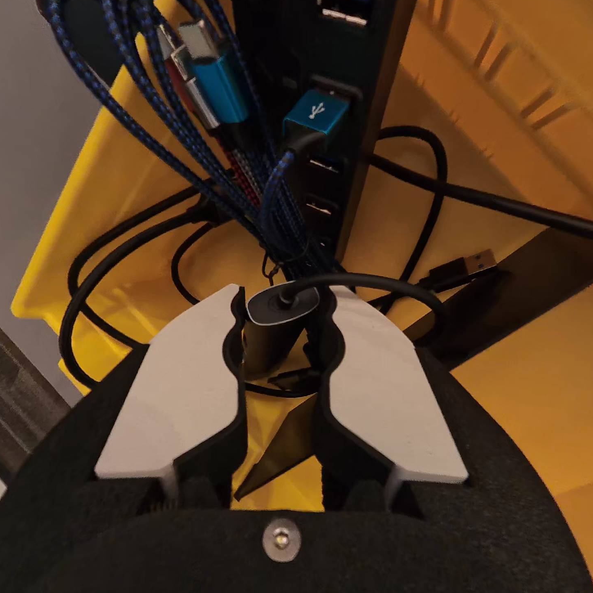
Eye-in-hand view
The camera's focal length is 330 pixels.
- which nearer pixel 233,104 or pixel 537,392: Pixel 233,104.
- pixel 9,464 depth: 1864 millimetres.
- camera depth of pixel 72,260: 149 millimetres.
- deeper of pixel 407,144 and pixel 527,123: Pixel 407,144.
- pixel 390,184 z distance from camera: 181 millimetres.
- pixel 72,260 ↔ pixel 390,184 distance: 163 millimetres.
